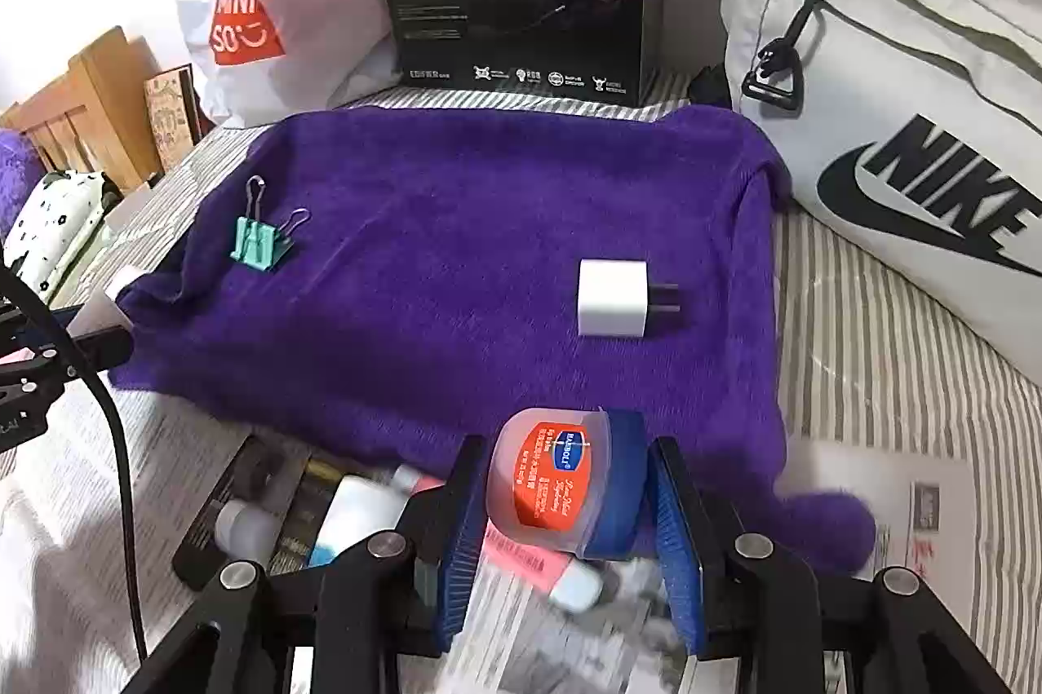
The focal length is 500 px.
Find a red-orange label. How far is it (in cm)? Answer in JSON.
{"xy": [553, 465], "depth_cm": 10.5}
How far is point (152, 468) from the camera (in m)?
0.185
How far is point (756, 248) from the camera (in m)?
0.211
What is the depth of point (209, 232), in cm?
25.3
